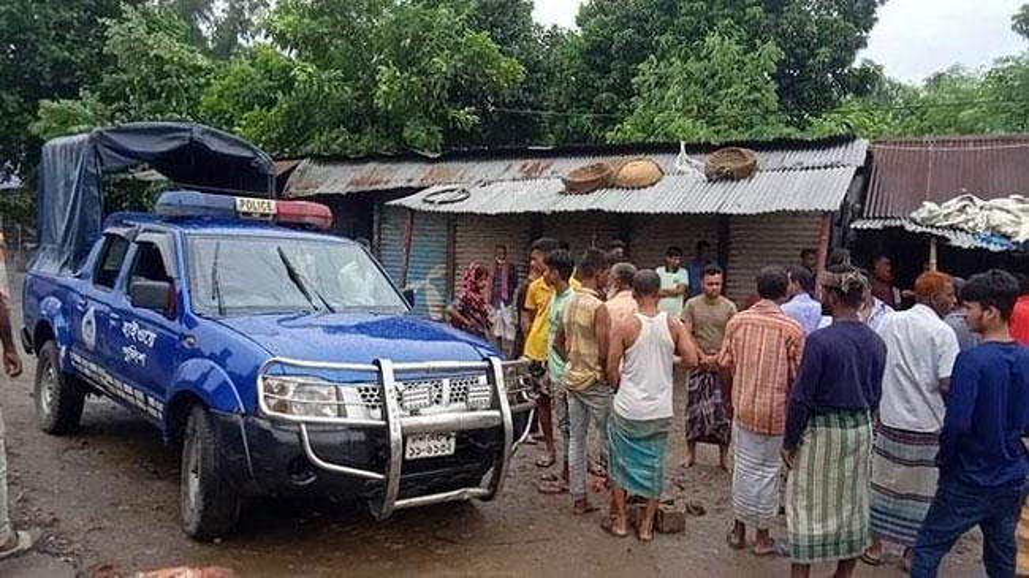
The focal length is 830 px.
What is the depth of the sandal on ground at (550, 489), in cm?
598.8
